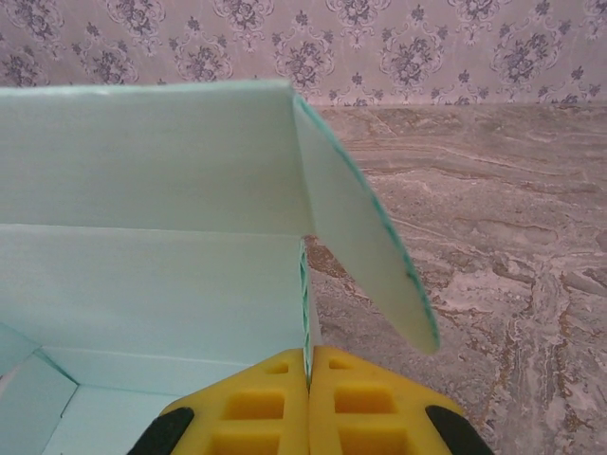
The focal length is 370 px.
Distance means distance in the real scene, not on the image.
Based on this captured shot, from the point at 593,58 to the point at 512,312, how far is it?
12.63 inches

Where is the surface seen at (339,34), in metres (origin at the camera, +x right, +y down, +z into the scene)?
(0.036, -0.201, 0.383)

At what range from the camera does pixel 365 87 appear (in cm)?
41.9

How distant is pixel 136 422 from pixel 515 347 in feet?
0.671

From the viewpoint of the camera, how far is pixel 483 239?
10.20 inches

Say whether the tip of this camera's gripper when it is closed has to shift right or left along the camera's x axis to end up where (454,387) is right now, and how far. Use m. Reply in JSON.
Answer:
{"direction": "right", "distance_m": 0.077}

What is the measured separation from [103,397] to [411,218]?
22.6cm

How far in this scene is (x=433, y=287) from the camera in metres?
0.235

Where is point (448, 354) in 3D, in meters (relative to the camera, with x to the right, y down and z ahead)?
(0.079, 0.070, 0.204)

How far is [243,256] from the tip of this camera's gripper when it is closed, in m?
0.033

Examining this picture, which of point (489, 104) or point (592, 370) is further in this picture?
point (489, 104)

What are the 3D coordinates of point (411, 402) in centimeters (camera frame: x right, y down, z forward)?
(1.9, 3.1, 6.4)

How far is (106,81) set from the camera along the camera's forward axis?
0.442 m

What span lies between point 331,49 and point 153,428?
40.6 centimetres

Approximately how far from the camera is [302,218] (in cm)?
8.0

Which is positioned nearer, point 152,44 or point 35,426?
point 35,426

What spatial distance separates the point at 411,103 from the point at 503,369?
1.041 feet

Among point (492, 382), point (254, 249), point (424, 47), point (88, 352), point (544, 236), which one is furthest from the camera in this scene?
point (424, 47)

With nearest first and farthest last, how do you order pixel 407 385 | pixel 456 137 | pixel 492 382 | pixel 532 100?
pixel 407 385 → pixel 492 382 → pixel 456 137 → pixel 532 100

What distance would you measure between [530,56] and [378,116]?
16.8cm

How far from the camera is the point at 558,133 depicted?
1.119ft

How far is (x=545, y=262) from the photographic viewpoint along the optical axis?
9.51 inches

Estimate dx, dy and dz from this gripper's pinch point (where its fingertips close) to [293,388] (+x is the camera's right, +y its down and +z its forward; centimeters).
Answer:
(-0.3, -0.5, -2.3)

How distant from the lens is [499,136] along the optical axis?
1.127ft

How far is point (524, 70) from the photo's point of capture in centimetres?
38.9

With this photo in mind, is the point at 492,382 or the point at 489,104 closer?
the point at 492,382

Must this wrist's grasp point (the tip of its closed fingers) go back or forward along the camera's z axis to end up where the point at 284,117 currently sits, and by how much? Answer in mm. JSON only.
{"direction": "back", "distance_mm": 35}
